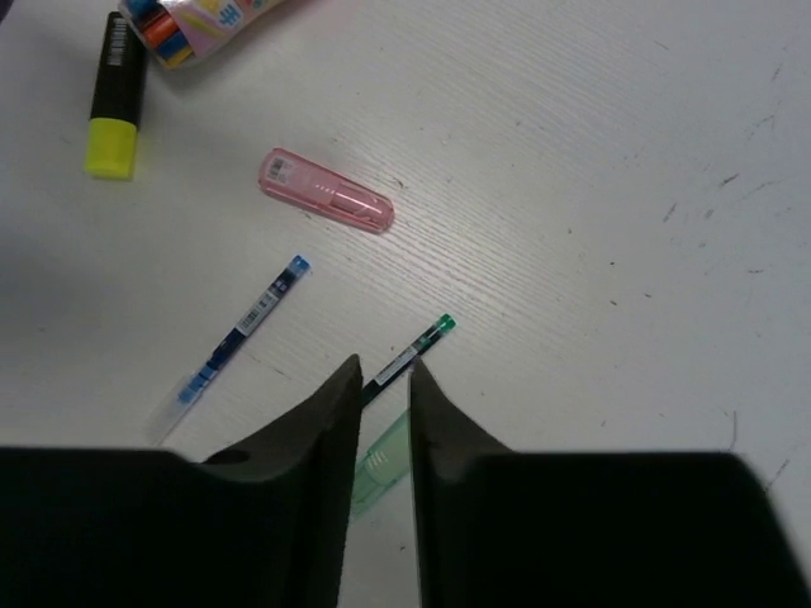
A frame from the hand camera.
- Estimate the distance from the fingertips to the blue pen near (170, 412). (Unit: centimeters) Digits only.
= 20.8
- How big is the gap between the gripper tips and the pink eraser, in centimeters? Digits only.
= 19.0
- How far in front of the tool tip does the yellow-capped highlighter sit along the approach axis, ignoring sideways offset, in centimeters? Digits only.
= 23.2
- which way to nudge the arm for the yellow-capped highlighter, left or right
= left
